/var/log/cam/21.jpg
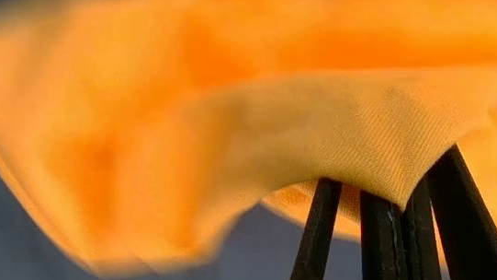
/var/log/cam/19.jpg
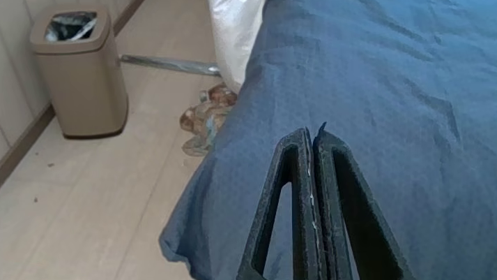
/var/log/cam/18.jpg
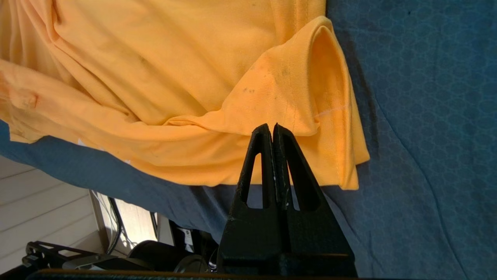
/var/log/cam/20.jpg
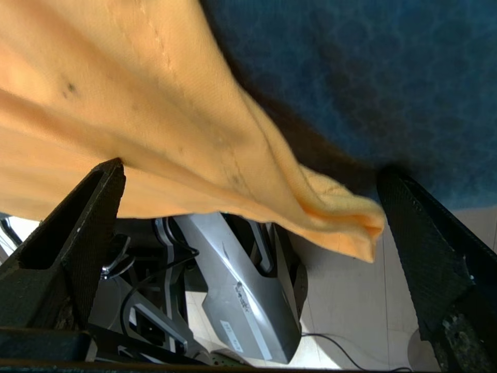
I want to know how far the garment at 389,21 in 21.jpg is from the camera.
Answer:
About 17.4 centimeters from the camera.
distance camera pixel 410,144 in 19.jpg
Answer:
The depth is 39.8 centimeters.
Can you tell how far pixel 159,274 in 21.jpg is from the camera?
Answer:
Maybe 23.3 centimeters.
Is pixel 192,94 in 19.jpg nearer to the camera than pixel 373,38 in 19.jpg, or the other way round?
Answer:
The closer one is pixel 373,38 in 19.jpg.
